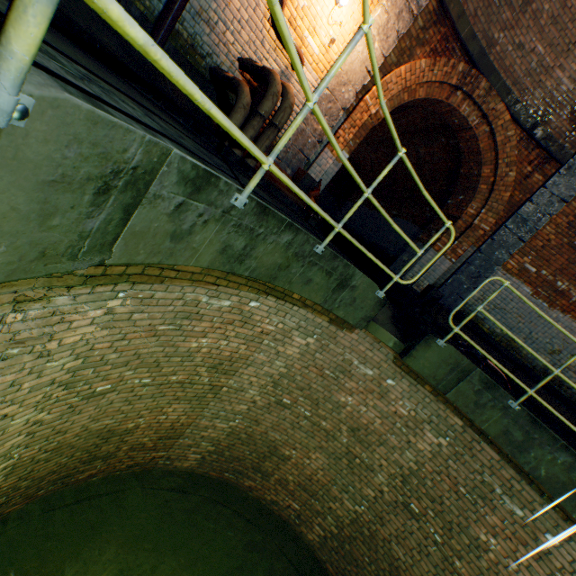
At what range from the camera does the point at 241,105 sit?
3.95 m

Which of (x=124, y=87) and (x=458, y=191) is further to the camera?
(x=458, y=191)

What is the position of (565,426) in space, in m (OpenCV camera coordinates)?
(5.90, 2.94, 6.12)

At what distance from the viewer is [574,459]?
4.13m

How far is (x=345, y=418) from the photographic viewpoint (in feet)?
18.0

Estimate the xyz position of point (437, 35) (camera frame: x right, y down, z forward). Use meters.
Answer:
(3.01, -5.07, 5.79)

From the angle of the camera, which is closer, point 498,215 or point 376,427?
point 376,427

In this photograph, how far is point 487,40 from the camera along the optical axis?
6.04 metres

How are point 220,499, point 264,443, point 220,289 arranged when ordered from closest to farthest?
1. point 220,289
2. point 264,443
3. point 220,499

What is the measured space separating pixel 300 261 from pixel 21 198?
2532mm

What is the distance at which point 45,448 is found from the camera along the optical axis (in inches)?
126

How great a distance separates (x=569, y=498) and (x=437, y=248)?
17.5 feet

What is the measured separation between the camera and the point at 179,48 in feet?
13.6

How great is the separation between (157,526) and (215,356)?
4.93 meters

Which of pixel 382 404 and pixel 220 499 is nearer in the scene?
pixel 382 404

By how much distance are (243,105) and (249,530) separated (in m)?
8.17

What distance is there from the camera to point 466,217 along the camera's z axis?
7324 mm

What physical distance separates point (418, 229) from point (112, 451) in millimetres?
9930

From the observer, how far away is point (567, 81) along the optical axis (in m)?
6.43

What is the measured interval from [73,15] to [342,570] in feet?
30.2

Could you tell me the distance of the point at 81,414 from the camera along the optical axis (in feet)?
10.5

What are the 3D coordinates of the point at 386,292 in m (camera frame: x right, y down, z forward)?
(2.28, 0.09, 6.66)

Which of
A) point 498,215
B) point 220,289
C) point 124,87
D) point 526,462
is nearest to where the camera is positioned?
point 124,87
